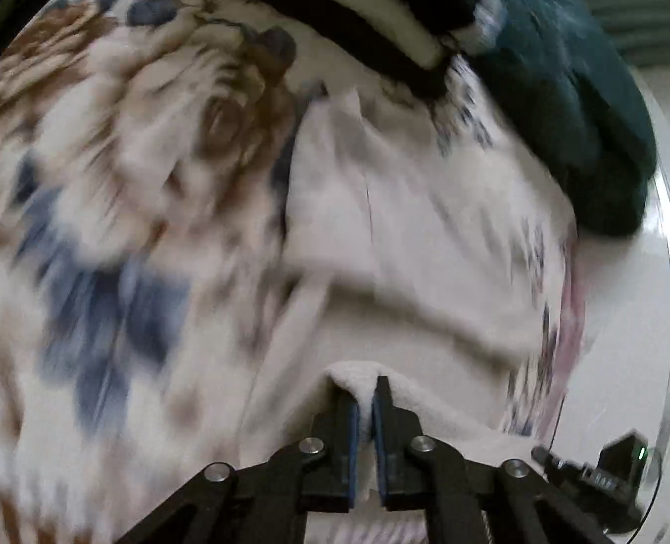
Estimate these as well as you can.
Give me the range from the camera to the point at (488, 94). Report lengths in cm. Return JSON. -> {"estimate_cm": 38.0}
Give me the range from the camera to the point at (401, 125). Report lengths in cm. Return JSON. -> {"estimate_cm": 26.8}
Next: the point at (570, 409) or the point at (527, 167), which is closer to the camera? Return JSON. -> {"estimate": "point at (527, 167)"}
Quick check: how far is the point at (488, 94) from the point at (570, 409), in cm? Return JSON. -> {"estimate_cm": 74.0}
Depth of the point at (550, 202) from the viewer, in cm? Return JSON. -> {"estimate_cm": 47.5}
What's the depth to the point at (482, 146), in cm? Return JSON. -> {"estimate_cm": 34.0}
